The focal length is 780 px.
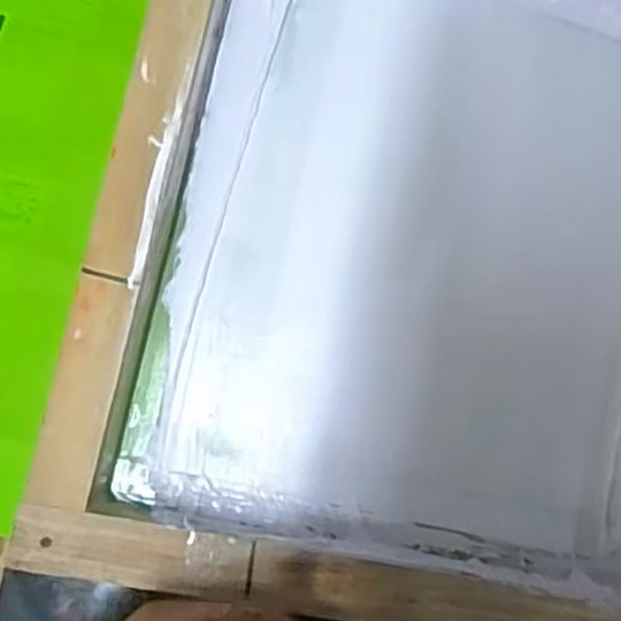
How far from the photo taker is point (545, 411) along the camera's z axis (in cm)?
42.9

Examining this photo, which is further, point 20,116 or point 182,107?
point 20,116

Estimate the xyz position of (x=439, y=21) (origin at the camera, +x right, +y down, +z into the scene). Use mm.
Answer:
(74, -163, 438)

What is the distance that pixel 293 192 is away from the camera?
1.414 feet

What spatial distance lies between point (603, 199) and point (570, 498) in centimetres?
17.1

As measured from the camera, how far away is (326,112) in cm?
43.4

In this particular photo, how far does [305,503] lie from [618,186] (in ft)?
0.818

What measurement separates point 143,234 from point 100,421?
3.57 inches

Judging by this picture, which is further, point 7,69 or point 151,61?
point 7,69

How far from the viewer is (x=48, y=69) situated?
0.434 meters

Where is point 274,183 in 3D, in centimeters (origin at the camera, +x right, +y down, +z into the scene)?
(-1.8, -6.9, 42.9)

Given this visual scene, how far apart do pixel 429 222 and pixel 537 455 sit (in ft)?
0.476

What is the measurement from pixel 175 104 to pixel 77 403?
0.150m

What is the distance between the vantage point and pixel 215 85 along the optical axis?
16.86 inches

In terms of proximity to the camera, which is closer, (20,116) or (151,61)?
(151,61)

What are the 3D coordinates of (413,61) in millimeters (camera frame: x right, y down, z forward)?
(59, -140, 438)

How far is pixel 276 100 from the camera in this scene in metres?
0.431

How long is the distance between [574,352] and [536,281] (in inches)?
1.80

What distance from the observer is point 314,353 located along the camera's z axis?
42.4cm

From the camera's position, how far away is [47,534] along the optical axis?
0.373 metres

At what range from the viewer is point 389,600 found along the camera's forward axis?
0.378 metres
